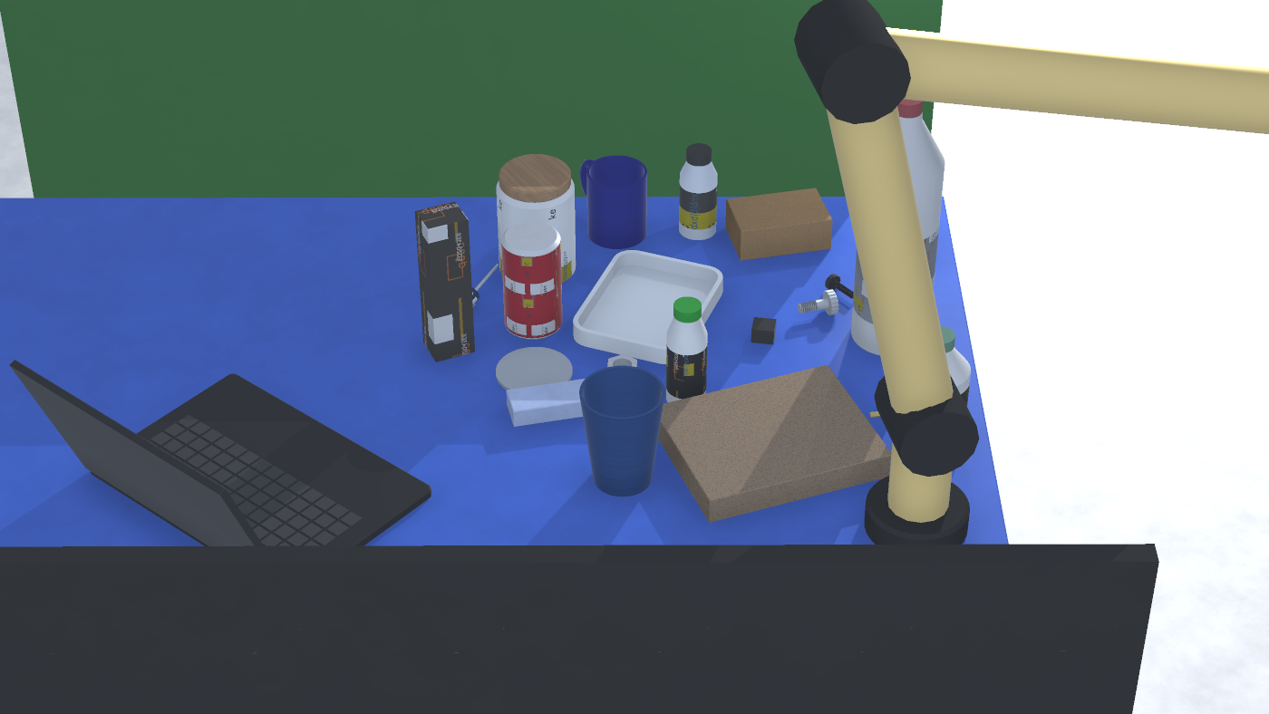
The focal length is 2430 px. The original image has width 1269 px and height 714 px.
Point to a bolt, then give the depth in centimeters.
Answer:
[821, 303], 277.2 centimeters

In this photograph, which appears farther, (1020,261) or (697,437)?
(1020,261)

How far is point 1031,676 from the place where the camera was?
1.897m

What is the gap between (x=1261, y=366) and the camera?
13.190ft

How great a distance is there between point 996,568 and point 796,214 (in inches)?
43.23

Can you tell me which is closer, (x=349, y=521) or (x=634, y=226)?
(x=349, y=521)

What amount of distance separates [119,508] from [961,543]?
0.867 metres

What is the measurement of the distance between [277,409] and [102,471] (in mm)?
209

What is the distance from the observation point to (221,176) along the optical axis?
3219 mm

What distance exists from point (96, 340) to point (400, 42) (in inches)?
23.70

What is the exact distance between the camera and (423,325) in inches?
107.18

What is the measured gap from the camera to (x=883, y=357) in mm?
2339

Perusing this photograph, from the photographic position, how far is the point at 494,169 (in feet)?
10.547

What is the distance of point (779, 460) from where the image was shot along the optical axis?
2533 millimetres

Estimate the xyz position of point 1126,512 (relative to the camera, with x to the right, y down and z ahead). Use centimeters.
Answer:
(75.4, 23.8, 373.1)

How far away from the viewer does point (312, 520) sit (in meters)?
2.487

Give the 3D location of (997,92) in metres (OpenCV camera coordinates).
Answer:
(0.321, -0.233, 2.149)
